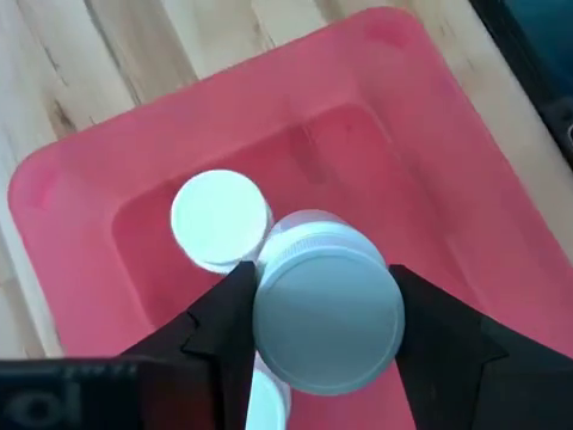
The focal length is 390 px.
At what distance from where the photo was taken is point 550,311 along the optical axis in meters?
0.213

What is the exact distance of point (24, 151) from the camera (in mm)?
222

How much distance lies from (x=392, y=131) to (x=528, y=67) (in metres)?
0.101

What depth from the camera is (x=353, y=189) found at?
8.81 inches

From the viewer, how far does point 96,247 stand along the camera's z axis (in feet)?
0.696

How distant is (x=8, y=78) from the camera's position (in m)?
0.230

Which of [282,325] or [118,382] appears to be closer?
[118,382]

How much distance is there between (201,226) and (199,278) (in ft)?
0.244

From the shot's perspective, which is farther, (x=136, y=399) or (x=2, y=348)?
(x=2, y=348)

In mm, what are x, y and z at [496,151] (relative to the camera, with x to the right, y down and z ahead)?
(127, -39, 231)

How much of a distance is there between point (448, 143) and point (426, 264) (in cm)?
7.5

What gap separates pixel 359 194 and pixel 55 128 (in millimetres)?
180

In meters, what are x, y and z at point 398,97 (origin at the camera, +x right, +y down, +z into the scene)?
(0.068, -0.072, 0.236)

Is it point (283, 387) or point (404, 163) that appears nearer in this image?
point (283, 387)

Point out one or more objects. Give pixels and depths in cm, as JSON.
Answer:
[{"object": "white-capped pill bottle", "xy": [328, 302], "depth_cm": 9.0}]

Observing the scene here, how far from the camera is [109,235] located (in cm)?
21.4

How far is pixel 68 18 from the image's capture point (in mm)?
240

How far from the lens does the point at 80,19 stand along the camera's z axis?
240 millimetres
